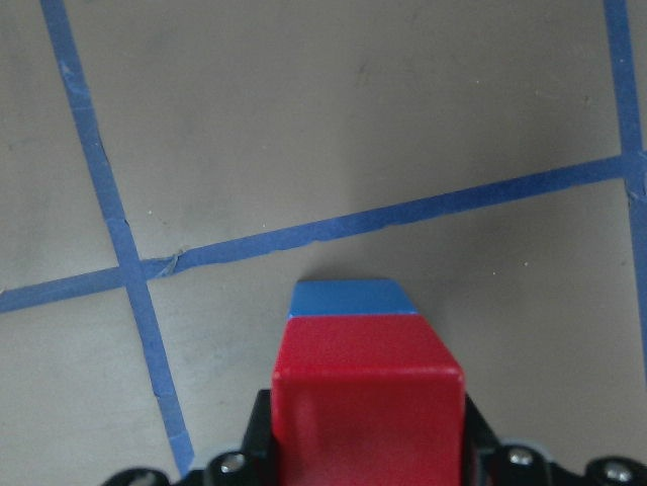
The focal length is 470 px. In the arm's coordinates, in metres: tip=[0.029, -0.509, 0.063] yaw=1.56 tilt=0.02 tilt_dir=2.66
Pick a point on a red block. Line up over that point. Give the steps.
Red block: at (369, 406)
Going straight down, the gripper lands at: (360, 412)
Gap right in the picture: about 0.000 m
Gap up in the picture: about 0.018 m
Picture right, in the arm's axes = (cos(yaw), sin(yaw)) = (cos(1.56), sin(1.56)) = (0.011, 1.000)
Picture up, in the arm's axes = (-sin(yaw), cos(yaw)) = (-1.000, 0.011)
Move = gap right * picture right + gap up * picture up = 0.000 * (0.011, 1.000) + 0.018 * (-1.000, 0.011) = (-0.018, 0.000) m
Goal = tip + move = (0.029, -0.509) + (-0.018, 0.000) = (0.011, -0.509) m
Distance to move = sqrt((-0.018)^2 + 0.000^2) = 0.018 m
Lined up before the move (within 0.02 m)? 0.018 < 0.02, so yes
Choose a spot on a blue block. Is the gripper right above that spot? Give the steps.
Blue block: at (351, 298)
Going straight down, the gripper lands at: (360, 412)
Gap right in the picture: about -0.001 m
Gap up in the picture: about 0.032 m
Picture right, in the arm's axes = (cos(yaw), sin(yaw)) = (cos(1.56), sin(1.56)) = (0.011, 1.000)
Picture up, in the arm's axes = (-sin(yaw), cos(yaw)) = (-1.000, 0.011)
Move = gap right * picture right + gap up * picture up = -0.001 * (0.011, 1.000) + 0.032 * (-1.000, 0.011) = (-0.032, -0.001) m
Goal = tip + move = (0.029, -0.509) + (-0.032, -0.001) = (-0.003, -0.510) m
Distance to move = sqrt((-0.032)^2 + (-0.001)^2) = 0.032 m
Lined up (within 0.02 m)? 0.032 >= 0.02, so no
